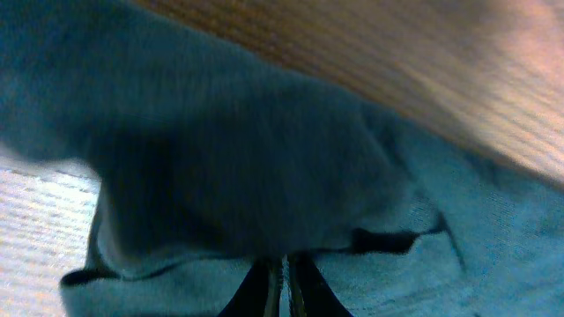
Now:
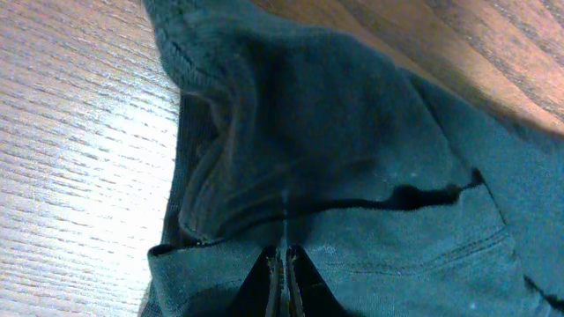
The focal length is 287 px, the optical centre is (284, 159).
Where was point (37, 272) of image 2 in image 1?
out of view
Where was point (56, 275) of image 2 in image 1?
[14, 217]
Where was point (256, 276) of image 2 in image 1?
on the gripper
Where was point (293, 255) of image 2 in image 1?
on the gripper
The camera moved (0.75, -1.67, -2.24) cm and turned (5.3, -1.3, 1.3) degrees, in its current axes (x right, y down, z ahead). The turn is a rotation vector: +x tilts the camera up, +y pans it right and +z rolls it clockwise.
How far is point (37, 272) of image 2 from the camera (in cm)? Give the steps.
Match in image 1: out of view, so can't triangulate
Depth by eye: about 10.7 cm
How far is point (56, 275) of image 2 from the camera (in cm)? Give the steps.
Match in image 1: (14, 217)
Lens distortion: small
Corrected for the turn = (14, 217) rotated by (-5.3, 1.3, -1.3) degrees = (21, 250)
Parallax in x = 21 - 56 = -35 px
Pixels from centre = 21 - 284 = -263 px
Depth = (focal length * move right - pixels from centre * move ahead) / parallax = (287 * 0.75 - (-263) * (-2.24)) / (-35) = (215.25 - 589.12) / (-35) = -373.87 / (-35) = 10.7 cm
